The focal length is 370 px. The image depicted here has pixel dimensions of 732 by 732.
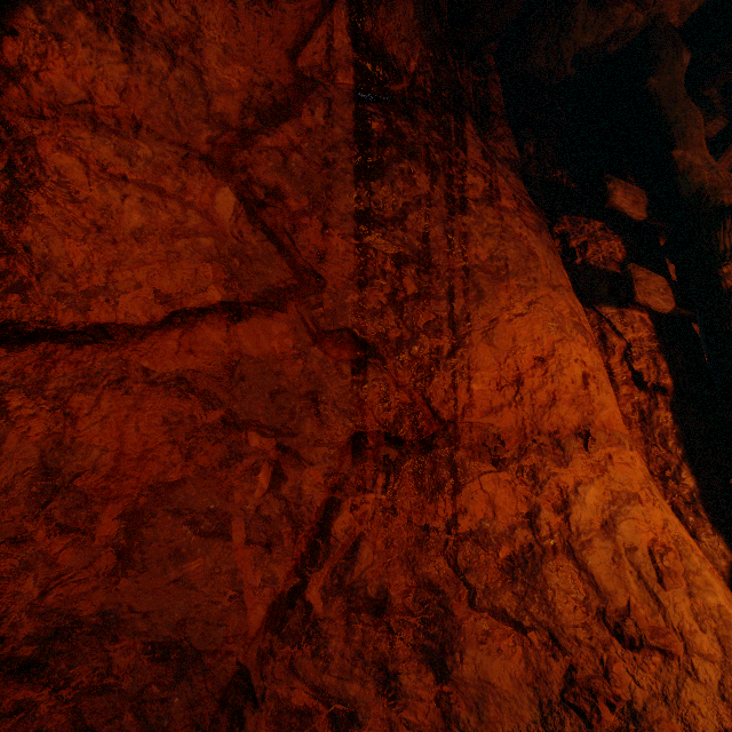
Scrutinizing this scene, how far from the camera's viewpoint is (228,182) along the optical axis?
170 centimetres

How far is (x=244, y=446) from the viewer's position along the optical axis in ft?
5.11

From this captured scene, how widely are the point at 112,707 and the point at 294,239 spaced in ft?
6.43

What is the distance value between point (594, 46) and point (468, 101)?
127 cm

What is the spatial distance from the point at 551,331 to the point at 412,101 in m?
1.60

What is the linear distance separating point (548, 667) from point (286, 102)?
2825 mm

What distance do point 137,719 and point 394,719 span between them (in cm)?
94

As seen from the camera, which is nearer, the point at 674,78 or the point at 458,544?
the point at 458,544

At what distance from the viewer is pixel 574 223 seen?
269 centimetres

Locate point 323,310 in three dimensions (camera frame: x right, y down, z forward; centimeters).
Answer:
(-20, -26, 174)

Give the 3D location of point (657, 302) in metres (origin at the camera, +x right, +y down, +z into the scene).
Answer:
(1.72, -0.38, 2.17)

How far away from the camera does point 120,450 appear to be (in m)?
1.41

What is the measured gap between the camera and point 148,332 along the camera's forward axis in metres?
1.51

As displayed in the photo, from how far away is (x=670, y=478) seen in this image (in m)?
2.00

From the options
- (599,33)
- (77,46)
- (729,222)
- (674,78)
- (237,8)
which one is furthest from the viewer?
(599,33)

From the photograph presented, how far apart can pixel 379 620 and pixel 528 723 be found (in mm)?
680

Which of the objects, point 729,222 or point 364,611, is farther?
point 729,222

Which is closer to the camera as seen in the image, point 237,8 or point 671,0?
point 237,8

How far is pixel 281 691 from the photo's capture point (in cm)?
138

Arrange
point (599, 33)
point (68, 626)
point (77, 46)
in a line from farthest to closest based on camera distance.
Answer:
point (599, 33)
point (77, 46)
point (68, 626)

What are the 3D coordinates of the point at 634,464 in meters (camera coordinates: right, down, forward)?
(1.37, 0.51, 1.87)

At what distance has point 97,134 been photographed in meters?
1.56

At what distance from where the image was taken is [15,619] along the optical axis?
1.23 meters
